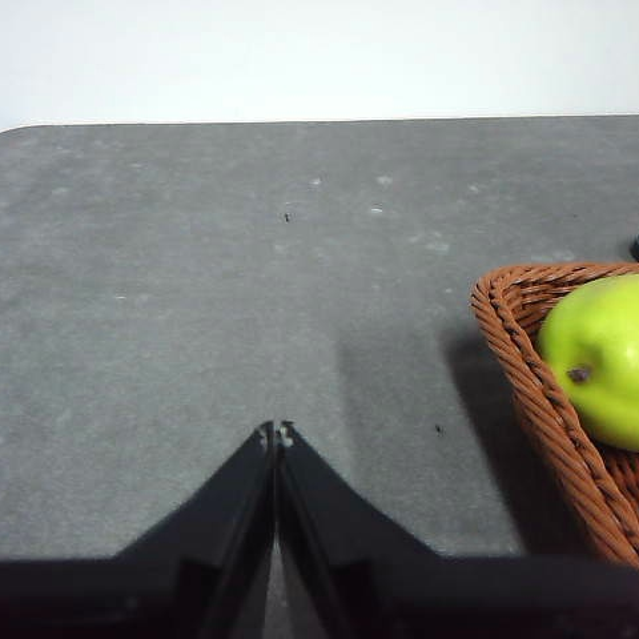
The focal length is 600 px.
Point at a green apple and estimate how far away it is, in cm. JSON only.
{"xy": [615, 340], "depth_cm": 23.1}
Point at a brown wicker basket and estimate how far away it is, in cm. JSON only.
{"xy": [606, 489], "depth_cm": 18.4}
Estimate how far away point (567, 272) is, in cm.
29.6
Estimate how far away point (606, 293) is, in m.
0.25
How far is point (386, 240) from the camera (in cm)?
47.0
